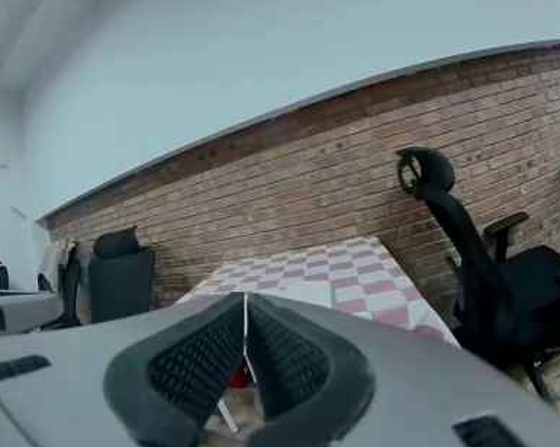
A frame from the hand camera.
If I'm looking through this camera, how far away is the table seen at (359, 267)?
~29.7 inches
How much distance separates the camera from pixel (380, 312)?
~19.6 inches
depth from camera for pixel (428, 195)
~24.7 inches
Compute the norm of the vector from pixel (61, 225) to the table seen at (359, 267).
~103.3 inches
Checking: how far is pixel (427, 240) from my camera right now?
~39.7 inches
Which one is more in the foreground, pixel (151, 148) or pixel (295, 74)?
Pixel (295, 74)
Is pixel (61, 225) nearer than 40 inches to the camera or not? Yes or no?
No
